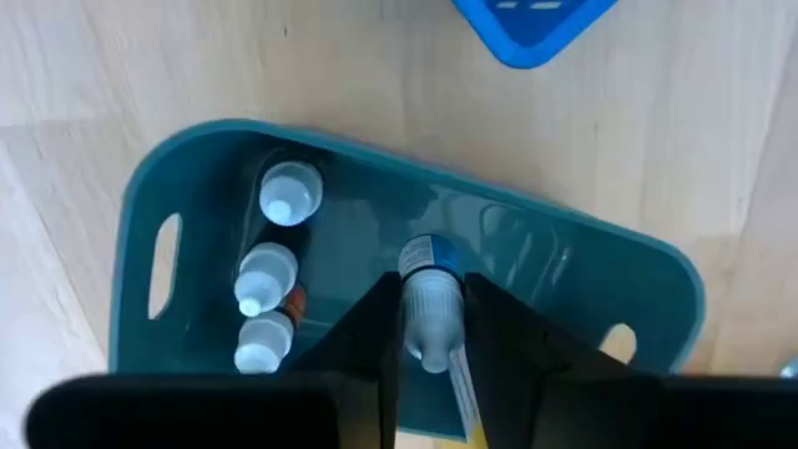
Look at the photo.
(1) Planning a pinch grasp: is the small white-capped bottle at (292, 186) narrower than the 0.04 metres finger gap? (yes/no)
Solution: Yes
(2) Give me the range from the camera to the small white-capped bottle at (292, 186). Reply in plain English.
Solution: In camera coordinates, the small white-capped bottle at (292, 186) has a depth of 0.113 metres.
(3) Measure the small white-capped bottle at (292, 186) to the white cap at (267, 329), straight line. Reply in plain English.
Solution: The distance separating the small white-capped bottle at (292, 186) and the white cap at (267, 329) is roughly 0.052 metres.
